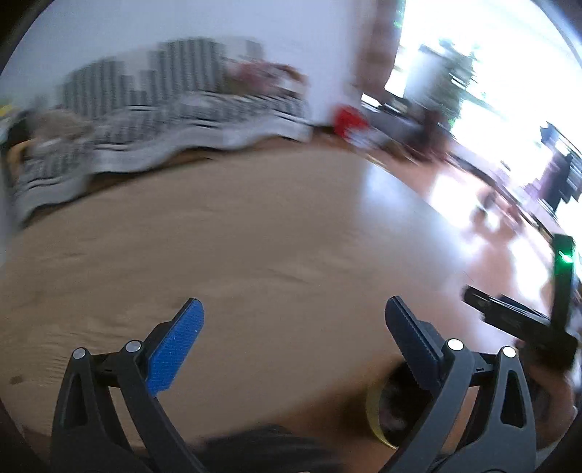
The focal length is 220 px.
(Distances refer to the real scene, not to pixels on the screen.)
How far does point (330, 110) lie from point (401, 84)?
3.489 feet

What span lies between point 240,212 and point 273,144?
860 millimetres

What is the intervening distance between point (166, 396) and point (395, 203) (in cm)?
52.8

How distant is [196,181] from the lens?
1.459 feet

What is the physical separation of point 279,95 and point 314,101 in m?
0.96

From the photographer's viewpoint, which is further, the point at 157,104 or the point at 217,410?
the point at 157,104

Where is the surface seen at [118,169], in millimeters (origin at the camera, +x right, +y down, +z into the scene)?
(-725, -281, 699)

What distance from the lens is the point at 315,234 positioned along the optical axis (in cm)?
35.8

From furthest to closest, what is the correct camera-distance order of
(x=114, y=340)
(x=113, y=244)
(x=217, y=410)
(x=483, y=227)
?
(x=483, y=227) → (x=113, y=244) → (x=114, y=340) → (x=217, y=410)

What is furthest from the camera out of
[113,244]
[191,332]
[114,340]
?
[113,244]

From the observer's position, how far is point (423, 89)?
1.81 m

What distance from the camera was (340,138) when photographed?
2140mm

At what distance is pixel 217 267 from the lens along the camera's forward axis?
0.29m

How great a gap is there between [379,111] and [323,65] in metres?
0.95

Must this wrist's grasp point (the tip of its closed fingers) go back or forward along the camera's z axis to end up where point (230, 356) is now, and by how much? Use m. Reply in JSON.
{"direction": "forward", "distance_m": 0.077}

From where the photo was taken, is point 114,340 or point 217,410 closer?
point 217,410

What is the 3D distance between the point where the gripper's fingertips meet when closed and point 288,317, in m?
0.13

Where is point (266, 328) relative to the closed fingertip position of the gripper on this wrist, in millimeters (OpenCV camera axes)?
(-29, 69, 107)

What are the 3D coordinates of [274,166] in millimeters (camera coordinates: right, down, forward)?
(-42, -167, 519)

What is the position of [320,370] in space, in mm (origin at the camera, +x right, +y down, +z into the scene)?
(30, 142, 205)

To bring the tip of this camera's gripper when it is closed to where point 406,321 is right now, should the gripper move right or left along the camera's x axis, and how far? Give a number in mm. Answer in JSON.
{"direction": "right", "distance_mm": 50}

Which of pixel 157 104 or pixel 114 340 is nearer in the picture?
pixel 114 340

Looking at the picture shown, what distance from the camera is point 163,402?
0.502 feet

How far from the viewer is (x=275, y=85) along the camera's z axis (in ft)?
3.52

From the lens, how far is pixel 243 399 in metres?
0.17

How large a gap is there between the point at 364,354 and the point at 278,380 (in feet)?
0.33

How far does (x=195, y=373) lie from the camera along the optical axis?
0.609 feet
